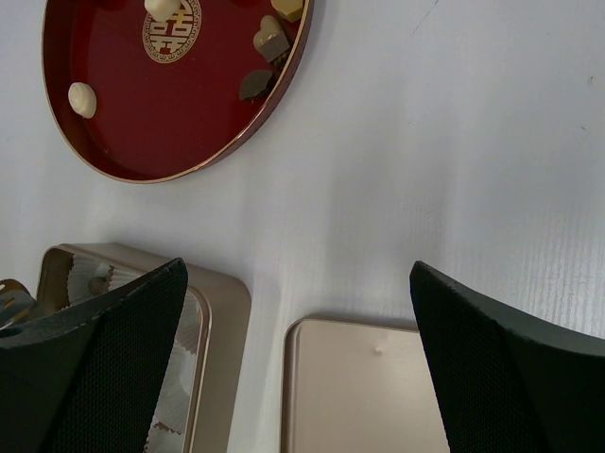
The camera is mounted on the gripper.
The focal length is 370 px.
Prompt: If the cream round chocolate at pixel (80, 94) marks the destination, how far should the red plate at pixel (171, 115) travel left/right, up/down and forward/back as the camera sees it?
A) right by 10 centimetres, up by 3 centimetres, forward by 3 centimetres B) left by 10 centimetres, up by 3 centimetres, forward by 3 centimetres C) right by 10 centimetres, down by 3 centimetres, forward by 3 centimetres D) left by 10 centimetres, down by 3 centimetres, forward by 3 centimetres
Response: B

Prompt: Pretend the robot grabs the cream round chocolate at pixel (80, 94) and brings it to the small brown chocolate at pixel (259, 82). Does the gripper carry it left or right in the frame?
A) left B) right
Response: B

